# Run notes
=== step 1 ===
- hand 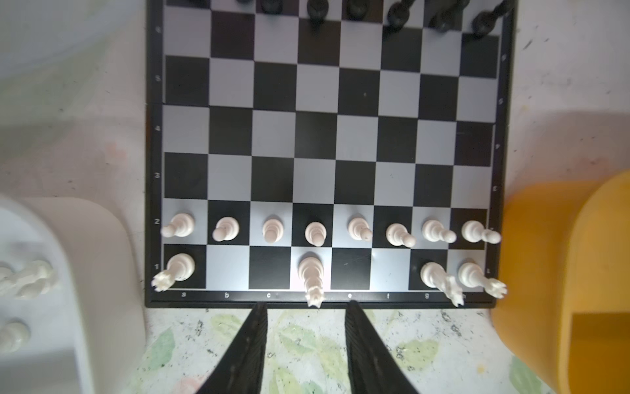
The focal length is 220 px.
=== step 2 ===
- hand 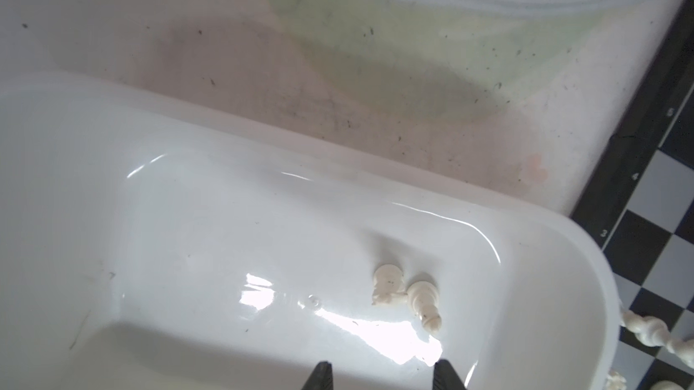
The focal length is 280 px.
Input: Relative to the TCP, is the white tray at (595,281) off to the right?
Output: Yes
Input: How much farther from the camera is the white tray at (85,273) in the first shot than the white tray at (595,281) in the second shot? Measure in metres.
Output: 0.021 metres
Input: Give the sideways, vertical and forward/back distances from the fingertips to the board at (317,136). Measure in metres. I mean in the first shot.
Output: 0.009 metres to the right / 0.046 metres up / 0.106 metres forward
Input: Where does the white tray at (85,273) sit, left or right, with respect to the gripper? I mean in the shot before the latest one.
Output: Left
